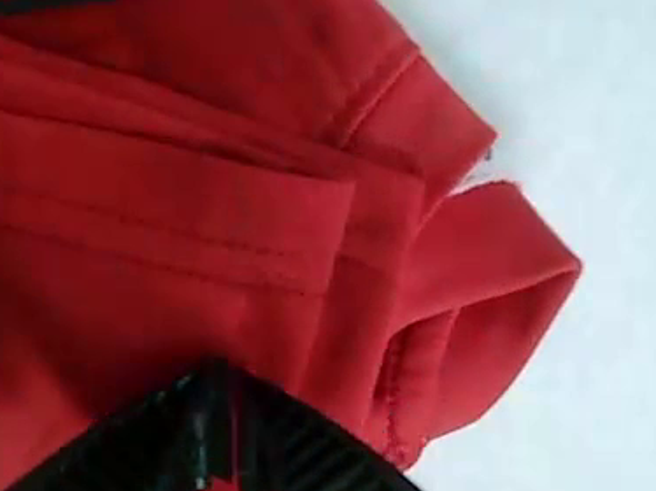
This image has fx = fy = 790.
Q1. what is distance of the spot at pixel (355, 246) to the camera
Reply in plain English.
A1. About 5.4 inches from the camera.

Q2. what is distance of the spot at pixel (513, 144) to the camera
Reply in plain English.
A2. About 6.4 inches from the camera.

Q3. what is distance of the spot at pixel (555, 190) to the camera
Reply in plain English.
A3. About 6.6 inches from the camera.

Q4. what is distance of the spot at pixel (549, 155) to the camera
Reply in plain English.
A4. About 6.5 inches from the camera.

Q5. what is distance of the spot at pixel (395, 251) to the camera
Reply in plain English.
A5. About 5.5 inches from the camera.

Q6. what is distance of the spot at pixel (130, 284) to the camera
Reply in plain English.
A6. About 5.0 inches from the camera.

Q7. At what distance from the camera does the spot at pixel (581, 123) appear? Reply in plain English.
A7. Close to 6.5 inches.

